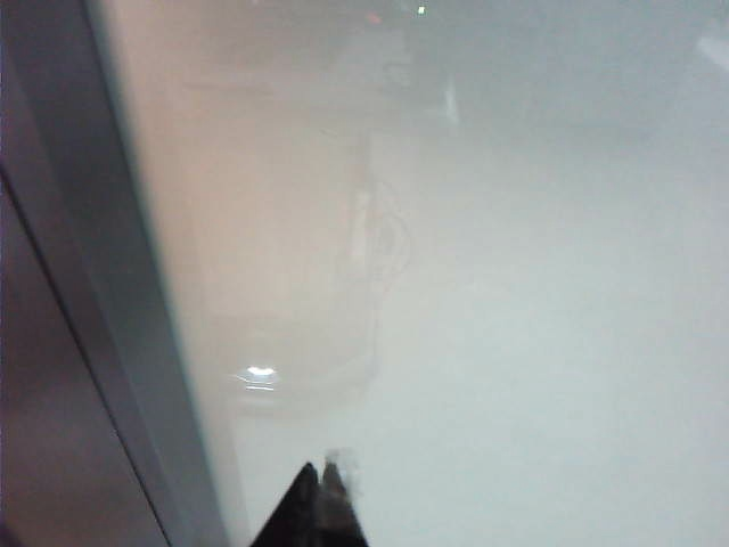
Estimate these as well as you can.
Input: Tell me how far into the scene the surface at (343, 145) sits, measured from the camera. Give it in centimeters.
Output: 26.5 centimeters
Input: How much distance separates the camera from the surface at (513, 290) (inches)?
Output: 12.0 inches
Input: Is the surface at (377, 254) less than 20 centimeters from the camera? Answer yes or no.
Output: No
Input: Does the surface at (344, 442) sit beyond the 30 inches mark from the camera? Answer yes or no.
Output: No
